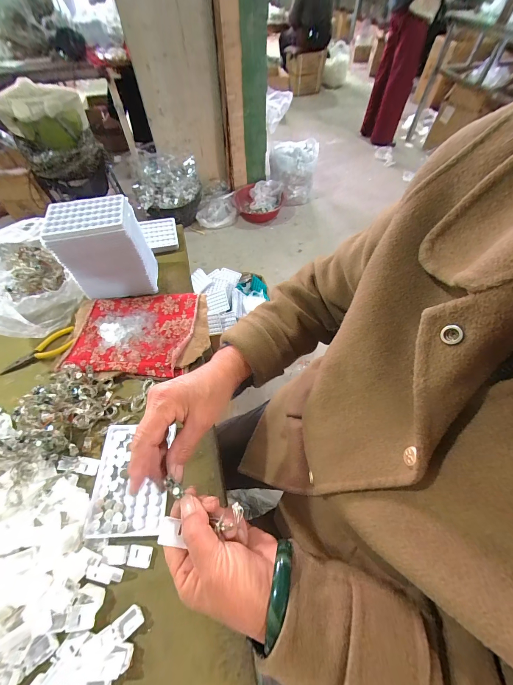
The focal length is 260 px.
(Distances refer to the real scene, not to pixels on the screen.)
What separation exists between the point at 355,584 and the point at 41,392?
0.434 m

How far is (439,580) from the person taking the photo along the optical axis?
170mm

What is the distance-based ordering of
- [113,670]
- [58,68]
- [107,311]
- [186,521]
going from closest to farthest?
[186,521], [113,670], [107,311], [58,68]

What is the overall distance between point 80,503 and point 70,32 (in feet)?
7.637

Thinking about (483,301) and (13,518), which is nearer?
(483,301)

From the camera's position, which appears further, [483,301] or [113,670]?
[113,670]

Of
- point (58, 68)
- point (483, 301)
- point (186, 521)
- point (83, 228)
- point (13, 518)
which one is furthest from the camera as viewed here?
point (58, 68)

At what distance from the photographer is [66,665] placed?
10.07 inches

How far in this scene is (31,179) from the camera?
1376mm

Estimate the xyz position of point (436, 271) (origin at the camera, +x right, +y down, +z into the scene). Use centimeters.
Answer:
(13.0, -5.1, 19.0)

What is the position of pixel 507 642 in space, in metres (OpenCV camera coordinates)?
(0.134, 0.160, 0.141)

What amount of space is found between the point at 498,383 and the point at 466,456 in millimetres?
51

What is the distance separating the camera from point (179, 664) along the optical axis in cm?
26.4

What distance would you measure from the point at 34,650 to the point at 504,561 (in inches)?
16.94

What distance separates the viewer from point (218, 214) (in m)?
1.716

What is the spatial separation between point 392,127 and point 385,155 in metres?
0.197

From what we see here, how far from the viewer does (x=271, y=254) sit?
1568 mm

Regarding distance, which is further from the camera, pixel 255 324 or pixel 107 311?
pixel 107 311

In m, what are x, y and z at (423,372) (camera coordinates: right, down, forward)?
(0.102, 0.019, 0.161)

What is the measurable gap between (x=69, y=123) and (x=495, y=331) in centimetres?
166.0

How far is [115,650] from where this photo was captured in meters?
0.261

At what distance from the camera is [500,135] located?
6.87 inches

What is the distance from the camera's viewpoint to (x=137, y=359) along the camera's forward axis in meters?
0.430
